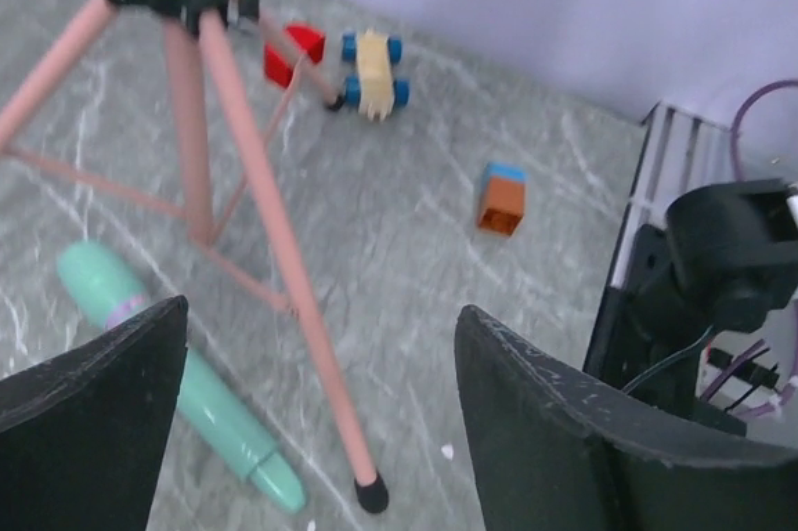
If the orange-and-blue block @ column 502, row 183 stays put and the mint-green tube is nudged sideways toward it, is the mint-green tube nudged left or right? Right
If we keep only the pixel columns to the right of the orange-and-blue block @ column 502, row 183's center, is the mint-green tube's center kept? No
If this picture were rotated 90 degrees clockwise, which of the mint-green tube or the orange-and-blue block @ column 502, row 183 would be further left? The mint-green tube
